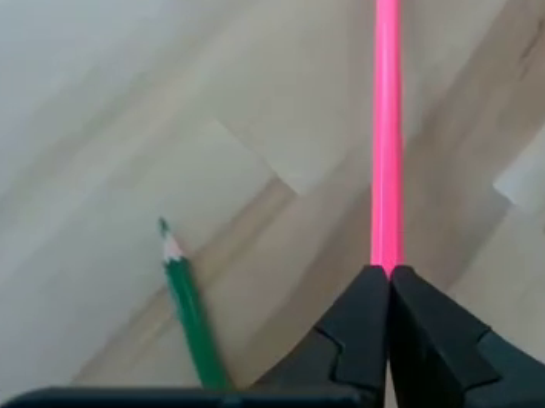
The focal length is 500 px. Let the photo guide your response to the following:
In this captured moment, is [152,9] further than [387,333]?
Yes

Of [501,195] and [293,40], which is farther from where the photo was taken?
[293,40]

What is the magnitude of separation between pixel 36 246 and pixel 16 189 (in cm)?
2.1

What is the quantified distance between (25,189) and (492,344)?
15.8 centimetres

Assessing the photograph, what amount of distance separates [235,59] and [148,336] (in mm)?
97

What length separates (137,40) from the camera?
184 millimetres

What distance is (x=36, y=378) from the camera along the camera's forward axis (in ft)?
0.531

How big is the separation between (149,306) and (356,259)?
0.066 meters

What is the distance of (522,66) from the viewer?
0.164 metres

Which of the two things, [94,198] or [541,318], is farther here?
[94,198]

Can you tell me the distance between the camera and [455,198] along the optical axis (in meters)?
0.157

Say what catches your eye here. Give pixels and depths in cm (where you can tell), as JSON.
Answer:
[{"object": "pink pencil", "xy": [386, 255]}, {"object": "green pencil", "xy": [189, 309], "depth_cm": 15.8}]

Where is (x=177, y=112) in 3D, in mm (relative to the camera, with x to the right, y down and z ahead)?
(-31, -31, 176)

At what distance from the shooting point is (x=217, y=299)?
160mm

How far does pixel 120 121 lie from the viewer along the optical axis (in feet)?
0.582

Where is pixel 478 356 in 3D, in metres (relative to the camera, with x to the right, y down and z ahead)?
(0.027, 0.020, 0.062)

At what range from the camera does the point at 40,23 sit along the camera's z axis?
189 mm

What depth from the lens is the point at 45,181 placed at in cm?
17.6
